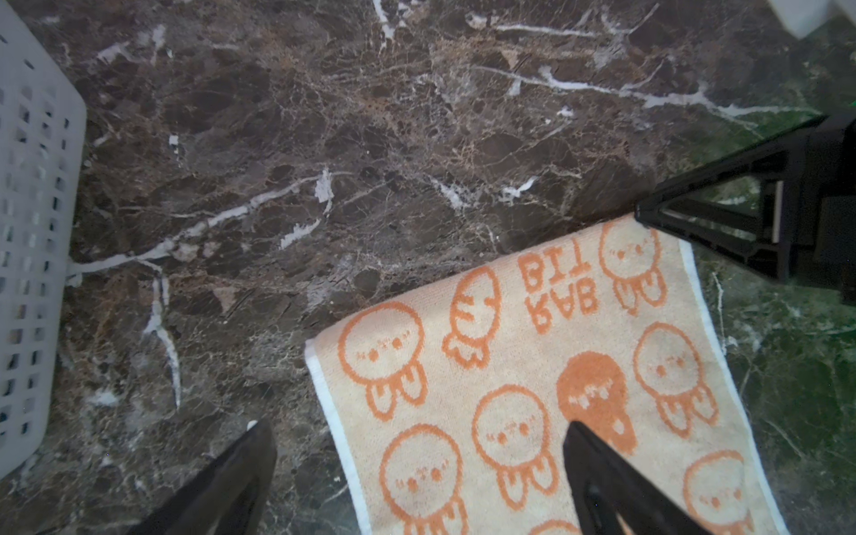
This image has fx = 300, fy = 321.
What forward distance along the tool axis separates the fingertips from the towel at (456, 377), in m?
0.075 m
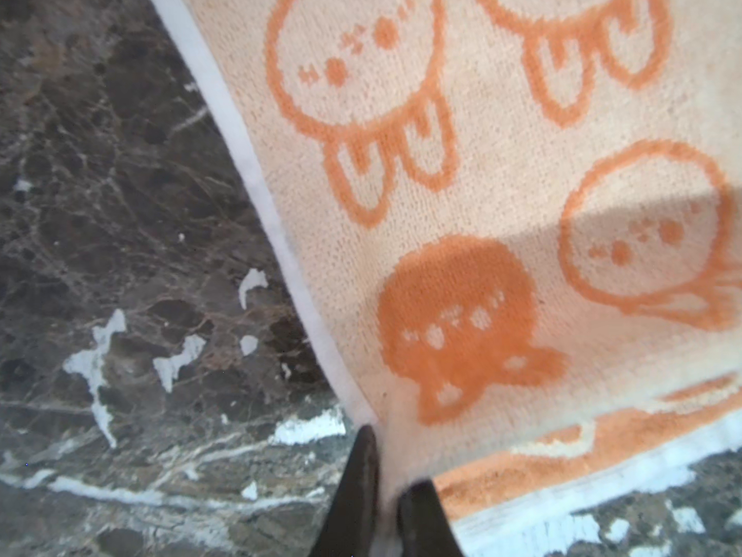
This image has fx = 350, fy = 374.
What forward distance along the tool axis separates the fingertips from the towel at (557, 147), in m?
0.033 m
